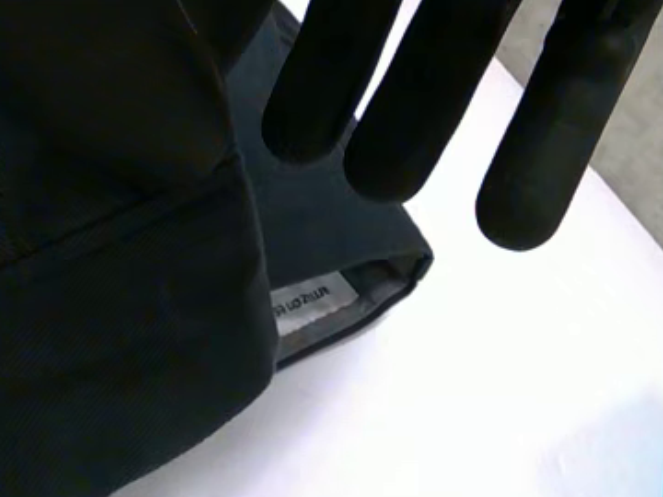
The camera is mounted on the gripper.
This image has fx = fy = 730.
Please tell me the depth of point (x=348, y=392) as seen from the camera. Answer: 27.3 cm.
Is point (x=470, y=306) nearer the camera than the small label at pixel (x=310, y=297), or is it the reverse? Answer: The small label at pixel (x=310, y=297).
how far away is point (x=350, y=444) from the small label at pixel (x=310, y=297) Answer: 5.6 cm.
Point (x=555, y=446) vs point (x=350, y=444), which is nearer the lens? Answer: Point (x=350, y=444).
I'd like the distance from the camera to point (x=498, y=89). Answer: 61.7 cm.
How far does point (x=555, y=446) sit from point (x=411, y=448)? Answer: 10.0 cm.
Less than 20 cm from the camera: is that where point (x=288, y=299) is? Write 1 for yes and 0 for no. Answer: 0
